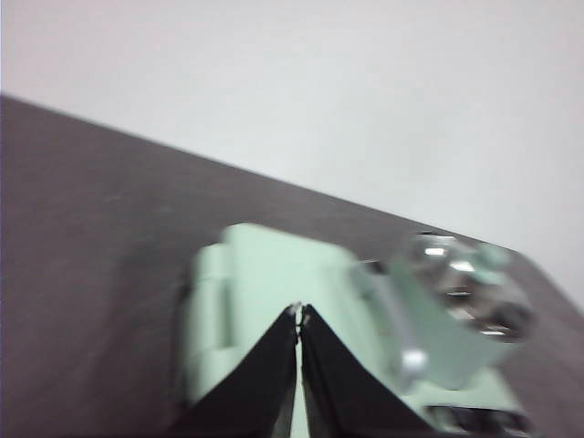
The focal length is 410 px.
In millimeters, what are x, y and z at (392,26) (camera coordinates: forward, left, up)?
(692, -156, 321)

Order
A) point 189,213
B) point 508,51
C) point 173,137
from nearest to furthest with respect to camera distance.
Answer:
point 189,213, point 173,137, point 508,51

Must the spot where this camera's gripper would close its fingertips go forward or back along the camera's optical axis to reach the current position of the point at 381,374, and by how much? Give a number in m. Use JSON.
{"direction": "forward", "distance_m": 0.232}

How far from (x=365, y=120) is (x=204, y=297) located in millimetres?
532

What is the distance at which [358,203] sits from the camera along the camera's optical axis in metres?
0.885

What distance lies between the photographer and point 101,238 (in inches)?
18.44

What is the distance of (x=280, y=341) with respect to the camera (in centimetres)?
10.6

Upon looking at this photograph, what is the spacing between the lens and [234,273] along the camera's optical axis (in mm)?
385

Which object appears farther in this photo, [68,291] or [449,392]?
[449,392]

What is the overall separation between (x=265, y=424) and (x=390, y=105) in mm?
759

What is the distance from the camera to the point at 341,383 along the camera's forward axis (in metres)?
0.089

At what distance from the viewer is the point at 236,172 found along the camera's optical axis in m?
0.743

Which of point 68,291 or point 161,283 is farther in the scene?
point 161,283

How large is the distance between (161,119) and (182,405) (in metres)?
0.488

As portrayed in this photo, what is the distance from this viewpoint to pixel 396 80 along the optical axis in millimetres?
748

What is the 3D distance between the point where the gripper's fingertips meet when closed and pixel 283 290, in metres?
0.275

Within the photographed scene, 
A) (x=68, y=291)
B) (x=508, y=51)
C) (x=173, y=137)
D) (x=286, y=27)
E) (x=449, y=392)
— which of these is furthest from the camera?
(x=508, y=51)

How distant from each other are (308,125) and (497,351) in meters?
0.492

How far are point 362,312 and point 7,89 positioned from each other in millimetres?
604

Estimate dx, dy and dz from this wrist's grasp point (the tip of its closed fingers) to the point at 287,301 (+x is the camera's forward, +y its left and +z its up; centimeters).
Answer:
(26.2, 1.1, -4.7)

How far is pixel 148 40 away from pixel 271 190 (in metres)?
0.304

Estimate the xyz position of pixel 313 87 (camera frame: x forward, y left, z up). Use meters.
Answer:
(0.720, -0.025, 0.229)

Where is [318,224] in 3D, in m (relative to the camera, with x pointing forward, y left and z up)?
(0.721, -0.033, -0.008)

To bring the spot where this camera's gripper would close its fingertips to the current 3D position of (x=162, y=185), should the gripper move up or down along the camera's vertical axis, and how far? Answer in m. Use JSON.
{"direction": "up", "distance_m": 0.079}

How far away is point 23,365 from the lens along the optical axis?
32.0 centimetres

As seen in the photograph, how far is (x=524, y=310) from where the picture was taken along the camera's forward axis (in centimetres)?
47.2

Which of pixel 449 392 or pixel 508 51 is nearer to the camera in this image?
pixel 449 392
